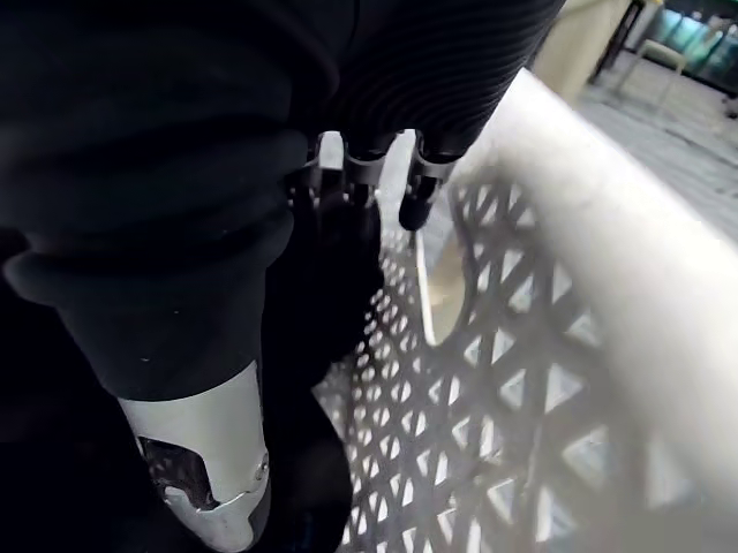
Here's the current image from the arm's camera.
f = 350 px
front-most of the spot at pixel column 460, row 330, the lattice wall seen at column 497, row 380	The lattice wall seen at column 497, row 380
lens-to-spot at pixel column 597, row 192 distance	10.4 cm
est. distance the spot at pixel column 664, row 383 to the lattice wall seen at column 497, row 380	3.4 cm
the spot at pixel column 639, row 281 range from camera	8.0 cm
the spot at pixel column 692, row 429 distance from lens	6.7 cm
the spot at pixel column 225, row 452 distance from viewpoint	7.2 cm
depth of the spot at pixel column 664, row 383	7.4 cm
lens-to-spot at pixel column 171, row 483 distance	6.8 cm
